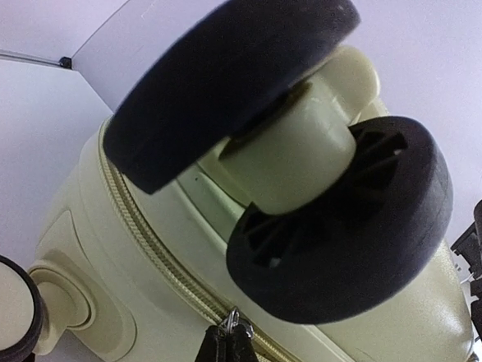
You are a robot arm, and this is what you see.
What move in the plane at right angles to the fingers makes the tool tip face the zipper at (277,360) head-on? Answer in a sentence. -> For a straight-on approach to the zipper at (277,360), shift the end effector 22 mm right and 24 mm down.
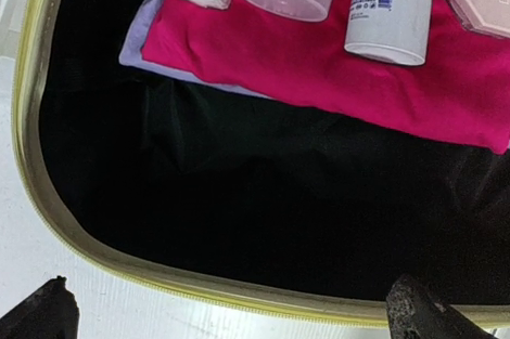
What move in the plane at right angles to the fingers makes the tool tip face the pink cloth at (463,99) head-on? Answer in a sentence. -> For a straight-on approach to the pink cloth at (463,99), shift the end effector 128 mm right and 19 mm up.
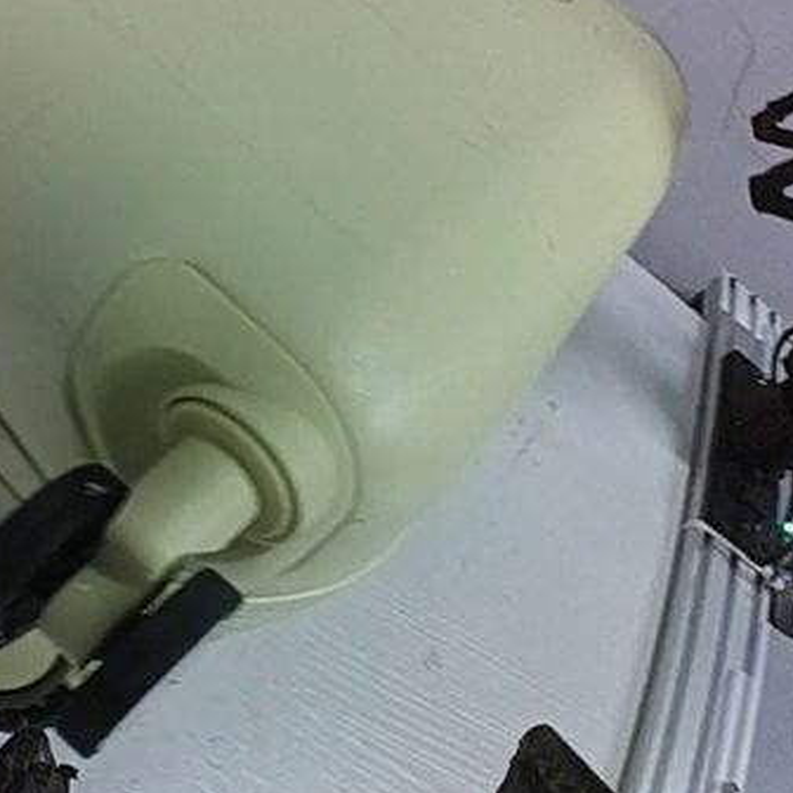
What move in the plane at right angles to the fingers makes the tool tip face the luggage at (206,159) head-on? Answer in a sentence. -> For a straight-on approach to the luggage at (206,159), shift the end effector 20 mm left and 49 mm up.
